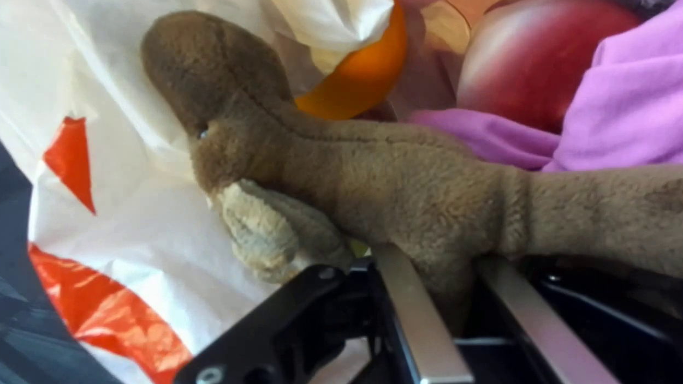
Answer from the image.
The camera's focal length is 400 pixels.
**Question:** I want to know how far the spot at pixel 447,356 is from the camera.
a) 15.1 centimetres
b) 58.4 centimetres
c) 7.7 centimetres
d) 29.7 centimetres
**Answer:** c) 7.7 centimetres

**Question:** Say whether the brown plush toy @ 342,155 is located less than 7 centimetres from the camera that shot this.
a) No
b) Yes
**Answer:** a) No

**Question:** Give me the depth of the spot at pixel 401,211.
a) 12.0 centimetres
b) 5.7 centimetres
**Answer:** a) 12.0 centimetres

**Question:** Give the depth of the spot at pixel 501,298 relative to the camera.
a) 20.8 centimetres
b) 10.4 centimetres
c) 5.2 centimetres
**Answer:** b) 10.4 centimetres

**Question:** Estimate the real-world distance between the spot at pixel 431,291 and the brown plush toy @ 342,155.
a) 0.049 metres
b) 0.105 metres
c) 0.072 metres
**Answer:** a) 0.049 metres

